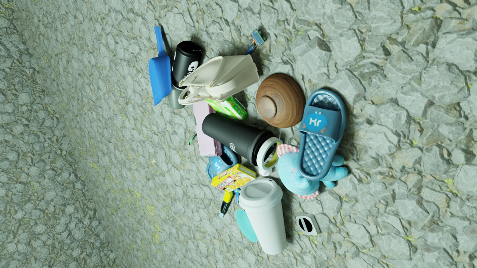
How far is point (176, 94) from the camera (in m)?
1.17
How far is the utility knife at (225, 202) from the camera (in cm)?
127.4
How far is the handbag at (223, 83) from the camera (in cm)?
91.8
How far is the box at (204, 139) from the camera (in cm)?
111.8
